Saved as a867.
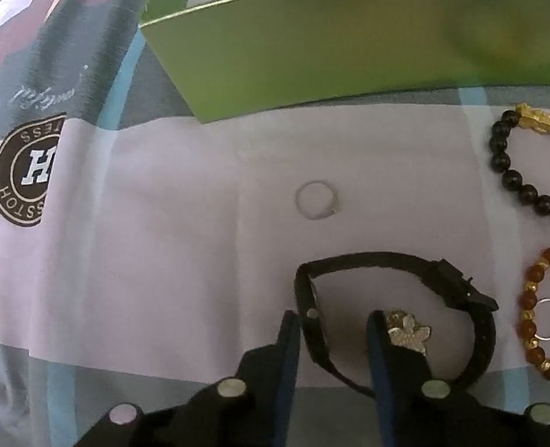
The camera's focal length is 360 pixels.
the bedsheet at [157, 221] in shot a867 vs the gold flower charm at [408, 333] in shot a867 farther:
the bedsheet
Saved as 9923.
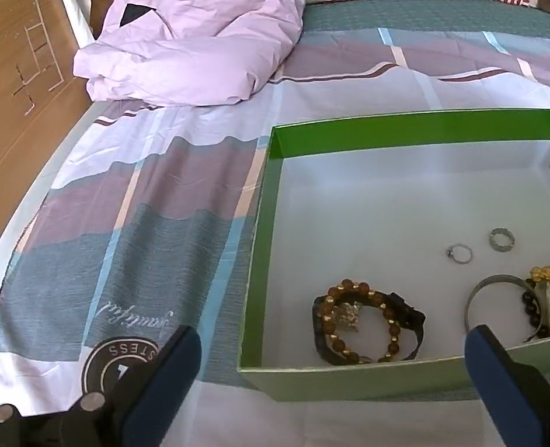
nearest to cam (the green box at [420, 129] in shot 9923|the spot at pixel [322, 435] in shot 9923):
the spot at pixel [322, 435] in shot 9923
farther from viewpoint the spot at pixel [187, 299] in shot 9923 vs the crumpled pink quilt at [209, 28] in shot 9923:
the crumpled pink quilt at [209, 28] in shot 9923
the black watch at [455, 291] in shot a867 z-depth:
12.2 cm
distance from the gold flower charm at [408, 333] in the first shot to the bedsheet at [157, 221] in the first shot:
12.3 cm
